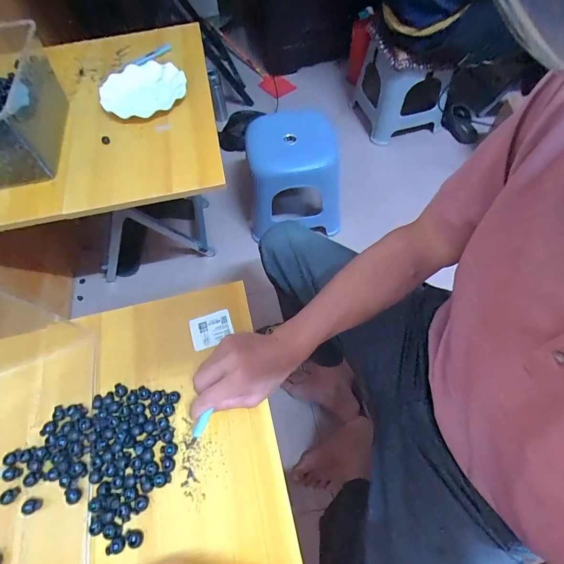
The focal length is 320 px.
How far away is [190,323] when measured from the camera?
46.9 cm

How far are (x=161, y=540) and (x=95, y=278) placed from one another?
0.897 meters

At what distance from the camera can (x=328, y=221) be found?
109.6cm

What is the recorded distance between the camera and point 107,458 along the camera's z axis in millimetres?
385

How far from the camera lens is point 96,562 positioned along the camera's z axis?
344 millimetres

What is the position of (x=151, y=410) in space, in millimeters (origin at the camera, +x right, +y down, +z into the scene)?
(-166, 164, 413)

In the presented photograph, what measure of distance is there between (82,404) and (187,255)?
2.447 feet

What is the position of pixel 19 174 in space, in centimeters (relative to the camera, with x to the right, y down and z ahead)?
(-48.8, -19.9, 60.1)

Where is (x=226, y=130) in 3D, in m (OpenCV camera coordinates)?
(-0.233, -0.634, 1.351)

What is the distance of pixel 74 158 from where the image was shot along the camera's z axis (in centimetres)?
66.2

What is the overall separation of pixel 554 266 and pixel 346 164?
117.6cm

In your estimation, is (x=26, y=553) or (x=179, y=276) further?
(x=179, y=276)

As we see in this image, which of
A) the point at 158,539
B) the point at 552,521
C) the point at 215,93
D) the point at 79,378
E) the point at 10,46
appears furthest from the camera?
the point at 215,93

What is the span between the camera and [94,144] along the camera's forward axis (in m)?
0.655

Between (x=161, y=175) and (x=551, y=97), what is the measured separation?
78.8cm

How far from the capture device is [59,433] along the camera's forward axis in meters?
0.399

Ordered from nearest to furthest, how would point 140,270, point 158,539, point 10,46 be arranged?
1. point 158,539
2. point 10,46
3. point 140,270

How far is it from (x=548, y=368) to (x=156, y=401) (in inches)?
16.24

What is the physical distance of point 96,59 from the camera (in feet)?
2.558

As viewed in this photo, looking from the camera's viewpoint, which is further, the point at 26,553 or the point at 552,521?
the point at 26,553

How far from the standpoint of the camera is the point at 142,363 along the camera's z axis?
0.451 metres

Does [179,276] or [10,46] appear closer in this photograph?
[10,46]

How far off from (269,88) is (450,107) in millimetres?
831
